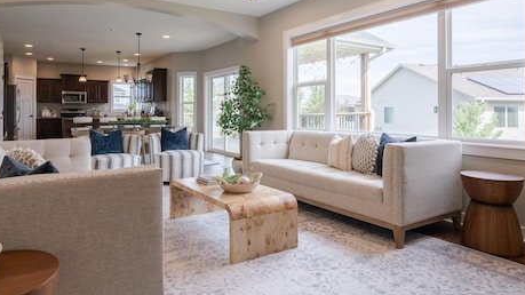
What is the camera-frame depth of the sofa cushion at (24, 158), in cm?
245.3
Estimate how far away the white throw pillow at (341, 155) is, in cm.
378.9
